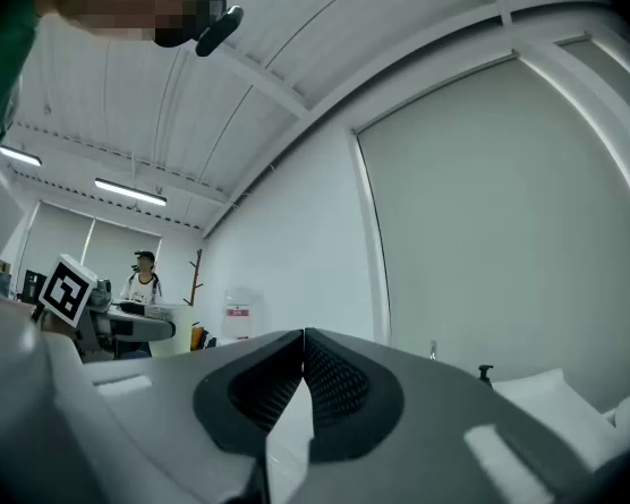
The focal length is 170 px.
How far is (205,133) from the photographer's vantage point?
139.5cm

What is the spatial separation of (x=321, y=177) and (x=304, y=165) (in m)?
0.32

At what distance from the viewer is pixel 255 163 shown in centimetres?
190.7

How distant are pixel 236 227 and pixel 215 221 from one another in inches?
36.56

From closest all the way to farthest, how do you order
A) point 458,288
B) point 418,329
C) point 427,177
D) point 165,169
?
1. point 458,288
2. point 418,329
3. point 427,177
4. point 165,169

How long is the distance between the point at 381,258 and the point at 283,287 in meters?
0.71

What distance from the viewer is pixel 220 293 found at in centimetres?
220.9

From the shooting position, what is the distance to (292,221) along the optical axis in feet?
4.39

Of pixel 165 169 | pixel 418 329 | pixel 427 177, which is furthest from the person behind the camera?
pixel 165 169

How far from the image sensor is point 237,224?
2.28m

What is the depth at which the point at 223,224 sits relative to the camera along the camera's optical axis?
9.250ft

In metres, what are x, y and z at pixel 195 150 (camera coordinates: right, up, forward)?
(-1.400, 1.203, 1.569)

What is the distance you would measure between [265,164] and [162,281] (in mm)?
3322

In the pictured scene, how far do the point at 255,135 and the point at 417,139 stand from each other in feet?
5.00

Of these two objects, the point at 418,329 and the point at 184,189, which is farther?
the point at 184,189

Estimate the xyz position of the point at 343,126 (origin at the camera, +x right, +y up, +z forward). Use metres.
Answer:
(0.240, 1.001, 1.174)

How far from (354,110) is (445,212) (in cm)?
104.8

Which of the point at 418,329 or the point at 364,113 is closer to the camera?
the point at 418,329

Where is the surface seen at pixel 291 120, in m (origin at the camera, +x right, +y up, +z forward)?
(-0.215, 1.281, 1.408)

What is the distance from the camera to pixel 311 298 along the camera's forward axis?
1.03m

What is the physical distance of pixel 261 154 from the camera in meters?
1.78

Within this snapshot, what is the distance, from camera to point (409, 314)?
76.9 cm

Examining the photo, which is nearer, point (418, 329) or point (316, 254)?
point (418, 329)
